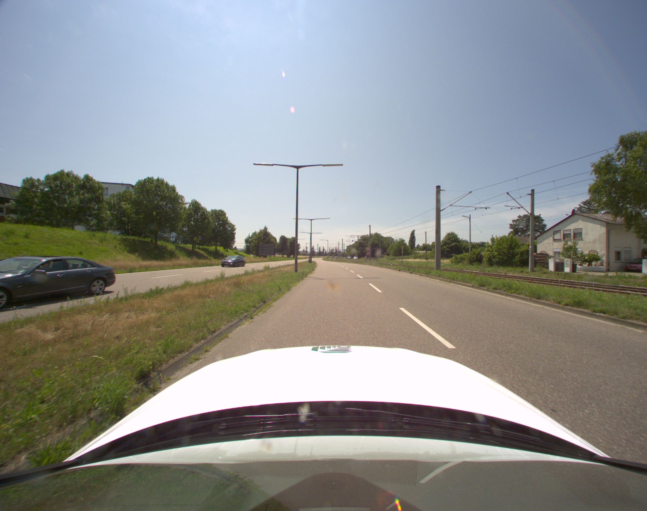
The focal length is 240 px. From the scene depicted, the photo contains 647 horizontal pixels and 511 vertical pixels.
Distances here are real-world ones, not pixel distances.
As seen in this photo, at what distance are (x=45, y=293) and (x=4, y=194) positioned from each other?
4375 centimetres

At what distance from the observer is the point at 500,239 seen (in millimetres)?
32032

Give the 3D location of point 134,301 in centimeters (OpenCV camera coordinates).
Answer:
(-474, 115, 592)

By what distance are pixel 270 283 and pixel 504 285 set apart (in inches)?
367

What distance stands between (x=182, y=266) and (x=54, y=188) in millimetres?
22294

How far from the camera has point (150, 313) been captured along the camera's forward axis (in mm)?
5064

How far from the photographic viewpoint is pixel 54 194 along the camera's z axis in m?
31.1

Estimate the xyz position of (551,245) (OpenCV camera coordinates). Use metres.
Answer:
(31.35, -1.17, 33.92)

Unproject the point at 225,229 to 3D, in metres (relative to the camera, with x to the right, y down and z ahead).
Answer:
(-22.95, -5.33, 54.09)

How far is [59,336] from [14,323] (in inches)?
77.2

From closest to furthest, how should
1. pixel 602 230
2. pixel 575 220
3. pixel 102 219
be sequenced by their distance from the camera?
1. pixel 602 230
2. pixel 575 220
3. pixel 102 219

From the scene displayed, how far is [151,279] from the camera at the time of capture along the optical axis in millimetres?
14287

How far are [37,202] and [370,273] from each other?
138ft

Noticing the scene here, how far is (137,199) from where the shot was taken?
1384 inches

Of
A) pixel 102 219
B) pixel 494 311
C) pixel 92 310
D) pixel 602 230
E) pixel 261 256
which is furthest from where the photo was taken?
pixel 261 256

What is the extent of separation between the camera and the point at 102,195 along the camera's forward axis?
36219 millimetres

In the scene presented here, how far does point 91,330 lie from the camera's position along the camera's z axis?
159 inches

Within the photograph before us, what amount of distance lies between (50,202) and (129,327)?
4131cm

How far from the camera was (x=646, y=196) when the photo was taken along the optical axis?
63.4 feet

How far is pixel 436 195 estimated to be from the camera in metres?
20.1

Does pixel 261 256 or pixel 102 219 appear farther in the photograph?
pixel 261 256

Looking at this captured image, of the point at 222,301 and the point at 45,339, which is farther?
the point at 222,301
